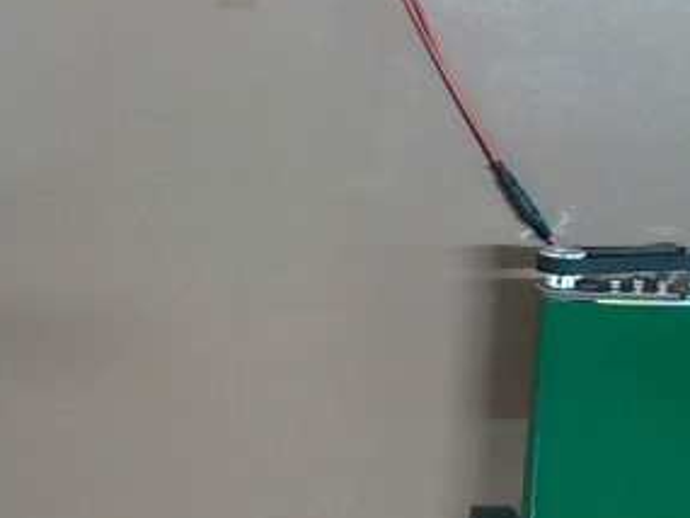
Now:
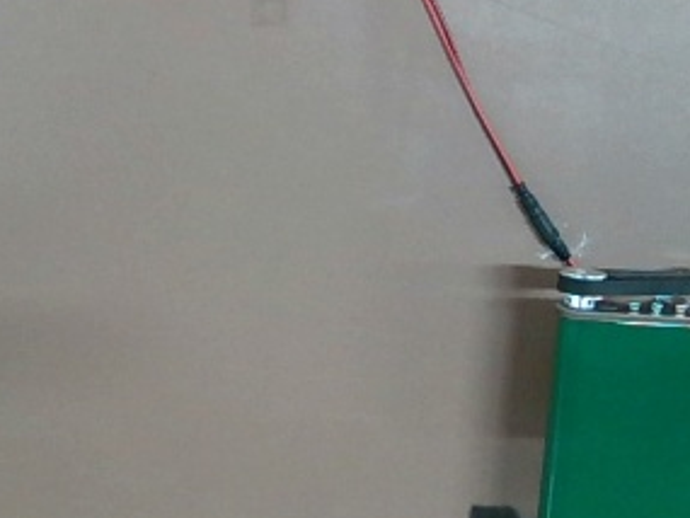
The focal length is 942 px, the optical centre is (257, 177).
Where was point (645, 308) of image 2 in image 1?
[626, 286]
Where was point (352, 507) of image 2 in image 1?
[337, 494]
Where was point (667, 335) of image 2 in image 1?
[649, 312]
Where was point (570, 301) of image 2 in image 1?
[549, 281]
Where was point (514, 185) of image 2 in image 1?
[491, 163]
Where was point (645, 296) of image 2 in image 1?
[626, 273]
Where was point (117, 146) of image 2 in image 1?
[85, 136]
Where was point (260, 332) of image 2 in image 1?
[237, 321]
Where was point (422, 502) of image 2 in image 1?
[408, 487]
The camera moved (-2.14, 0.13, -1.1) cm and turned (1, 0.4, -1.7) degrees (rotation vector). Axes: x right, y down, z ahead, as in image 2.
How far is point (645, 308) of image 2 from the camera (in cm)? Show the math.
In image 1: (626, 286)
Lens distortion: small
With the camera's turn undone = (626, 286) rotated by (-1, -0.4, 1.7) degrees = (616, 313)
Parallax in x = 616 - 645 = -29 px
Pixels from centre = 616 - 257 = 359 px
Depth = (focal length × move right - pixels from centre × move ahead) / parallax = (942 × (-2.14) - 359 × (-1.1)) / (-29) = (-2015.88 - (-394.9)) / (-29) = -1620.98 / (-29) = 55.9 cm
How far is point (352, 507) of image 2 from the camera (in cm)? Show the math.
In image 1: (337, 494)
Lens distortion: small
With the camera's turn undone = (337, 494) rotated by (-1, -0.4, 1.7) degrees = (321, 514)
Parallax in x = 321 - 352 = -31 px
Pixels from centre = 321 - 257 = 64 px
Depth = (focal length × move right - pixels from centre × move ahead) / parallax = (942 × (-2.14) - 64 × (-1.1)) / (-31) = (-2015.88 - (-70.4)) / (-31) = -1945.48 / (-31) = 62.8 cm
